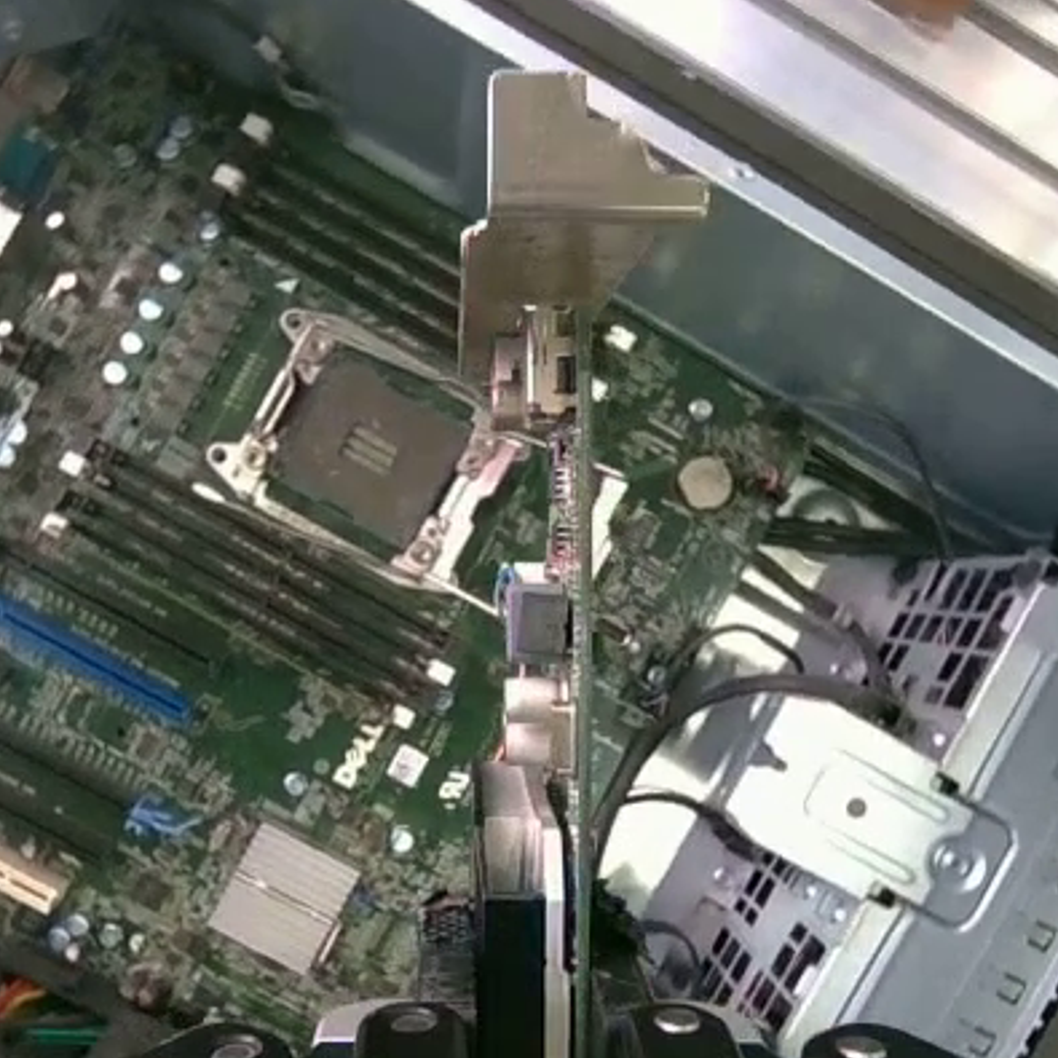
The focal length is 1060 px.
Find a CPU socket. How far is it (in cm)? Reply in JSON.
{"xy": [370, 456], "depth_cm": 38.5}
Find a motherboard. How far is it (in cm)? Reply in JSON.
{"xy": [151, 676], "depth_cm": 38.5}
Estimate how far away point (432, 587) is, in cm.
38.6
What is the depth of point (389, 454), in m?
0.39
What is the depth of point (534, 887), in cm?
13.5
